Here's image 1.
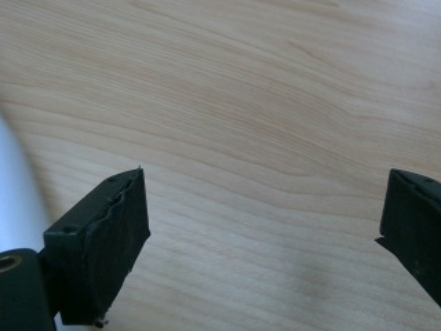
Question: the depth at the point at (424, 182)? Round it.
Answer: ~8 centimeters

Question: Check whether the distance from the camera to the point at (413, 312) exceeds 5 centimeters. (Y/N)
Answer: Y

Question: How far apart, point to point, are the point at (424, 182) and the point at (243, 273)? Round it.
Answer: ~8 centimeters

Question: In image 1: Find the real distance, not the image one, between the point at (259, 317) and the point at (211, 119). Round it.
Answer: ~10 centimeters

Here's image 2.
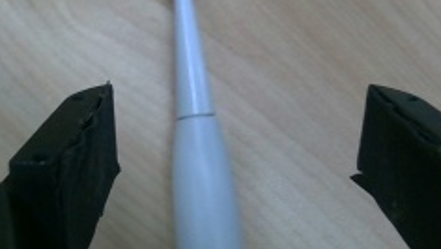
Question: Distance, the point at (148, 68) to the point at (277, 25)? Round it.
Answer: ~6 centimeters

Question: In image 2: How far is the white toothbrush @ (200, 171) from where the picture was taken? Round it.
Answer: ~15 centimeters

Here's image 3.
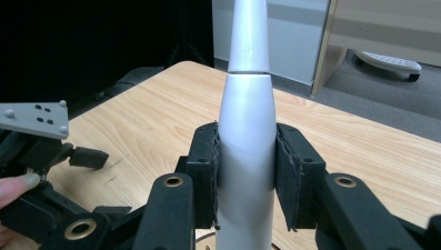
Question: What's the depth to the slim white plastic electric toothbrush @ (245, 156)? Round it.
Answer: ~9 centimeters

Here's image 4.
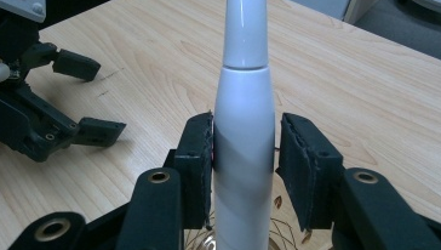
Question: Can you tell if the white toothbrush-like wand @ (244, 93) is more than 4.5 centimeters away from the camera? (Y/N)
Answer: Y

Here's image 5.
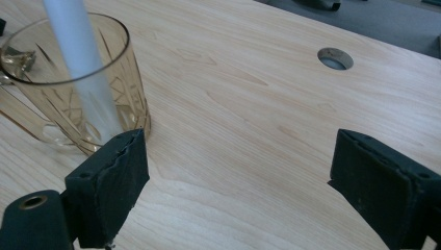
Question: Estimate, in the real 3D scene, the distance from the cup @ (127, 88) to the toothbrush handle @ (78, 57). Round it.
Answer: ~4 centimeters

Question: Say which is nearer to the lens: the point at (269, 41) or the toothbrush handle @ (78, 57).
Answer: the toothbrush handle @ (78, 57)

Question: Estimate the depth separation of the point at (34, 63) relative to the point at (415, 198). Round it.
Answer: ~10 centimeters

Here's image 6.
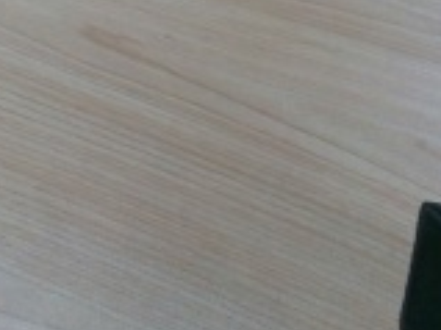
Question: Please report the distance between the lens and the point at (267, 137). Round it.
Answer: ~20 centimeters

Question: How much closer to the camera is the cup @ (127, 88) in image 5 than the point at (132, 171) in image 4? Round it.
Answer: 7 centimeters

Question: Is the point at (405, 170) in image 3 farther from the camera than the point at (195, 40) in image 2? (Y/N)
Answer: Y

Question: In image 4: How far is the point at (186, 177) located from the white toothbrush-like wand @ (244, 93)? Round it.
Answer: ~3 centimeters

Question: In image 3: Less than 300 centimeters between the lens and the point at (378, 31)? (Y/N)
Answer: Y

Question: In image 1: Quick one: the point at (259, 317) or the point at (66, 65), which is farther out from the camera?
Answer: the point at (66, 65)

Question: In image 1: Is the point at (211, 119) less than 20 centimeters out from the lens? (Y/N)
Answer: Y

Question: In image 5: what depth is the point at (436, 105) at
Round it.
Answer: ~27 centimeters

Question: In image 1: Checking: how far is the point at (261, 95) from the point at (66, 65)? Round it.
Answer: ~12 centimeters

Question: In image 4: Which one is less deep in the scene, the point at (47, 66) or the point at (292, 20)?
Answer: the point at (47, 66)

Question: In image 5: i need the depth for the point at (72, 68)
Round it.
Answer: ~16 centimeters

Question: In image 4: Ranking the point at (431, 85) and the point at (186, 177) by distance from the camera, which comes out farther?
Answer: the point at (431, 85)

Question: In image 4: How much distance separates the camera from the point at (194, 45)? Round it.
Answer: ~33 centimeters

